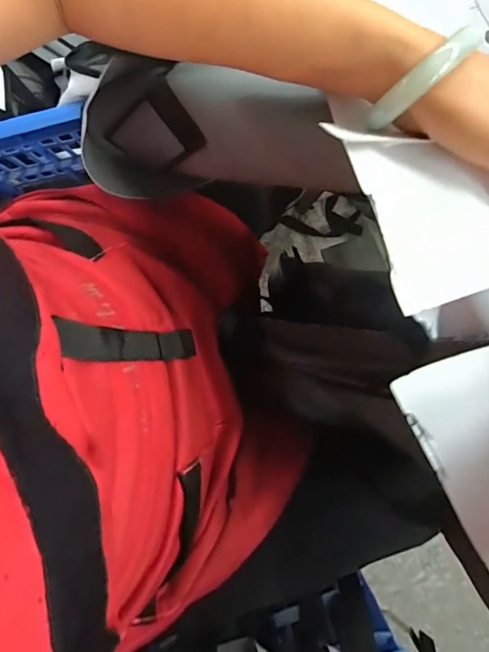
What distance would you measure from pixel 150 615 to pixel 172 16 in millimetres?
457

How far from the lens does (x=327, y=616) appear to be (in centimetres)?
78.5

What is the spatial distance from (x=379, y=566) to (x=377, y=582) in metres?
0.031

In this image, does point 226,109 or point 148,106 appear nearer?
point 226,109

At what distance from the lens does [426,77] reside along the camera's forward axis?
0.596 ft

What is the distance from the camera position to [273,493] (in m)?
0.492

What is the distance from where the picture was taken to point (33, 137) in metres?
0.588

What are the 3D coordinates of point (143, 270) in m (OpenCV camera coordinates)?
(-0.099, -0.064, 0.429)

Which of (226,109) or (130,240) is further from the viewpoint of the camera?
(130,240)

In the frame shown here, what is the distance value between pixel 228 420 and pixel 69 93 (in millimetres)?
466

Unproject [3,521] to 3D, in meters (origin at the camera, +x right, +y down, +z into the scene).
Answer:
(-0.103, 0.075, 0.219)

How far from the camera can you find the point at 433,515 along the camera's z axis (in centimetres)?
44.9

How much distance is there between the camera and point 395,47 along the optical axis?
0.606 ft

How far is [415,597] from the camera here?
41.20 inches

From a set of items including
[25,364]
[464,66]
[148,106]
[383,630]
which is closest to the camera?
[464,66]

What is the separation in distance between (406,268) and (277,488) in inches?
13.07

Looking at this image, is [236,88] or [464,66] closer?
[464,66]

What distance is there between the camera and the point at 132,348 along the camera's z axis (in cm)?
36.4

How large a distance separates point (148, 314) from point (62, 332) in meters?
0.099

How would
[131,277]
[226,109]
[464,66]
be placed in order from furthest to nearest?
[131,277], [226,109], [464,66]

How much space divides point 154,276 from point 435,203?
0.936 ft

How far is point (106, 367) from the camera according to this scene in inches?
13.33

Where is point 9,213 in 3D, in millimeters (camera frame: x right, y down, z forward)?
(-242, -123, 437)
